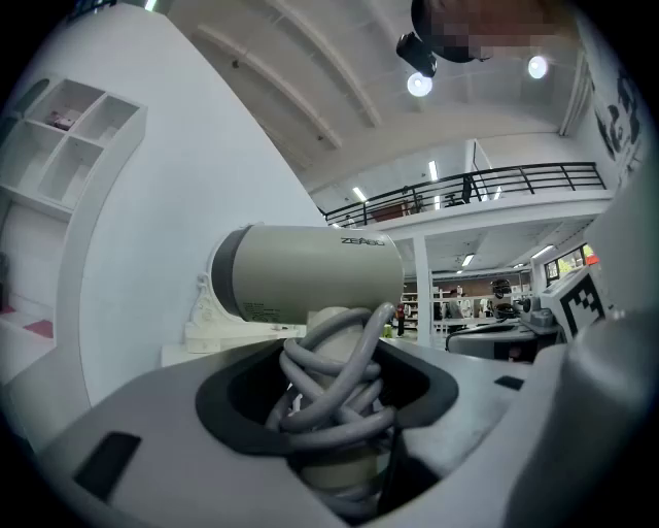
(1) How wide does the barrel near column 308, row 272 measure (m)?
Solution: 0.065 m.
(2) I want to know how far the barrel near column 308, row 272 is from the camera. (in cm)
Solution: 9.5 cm.
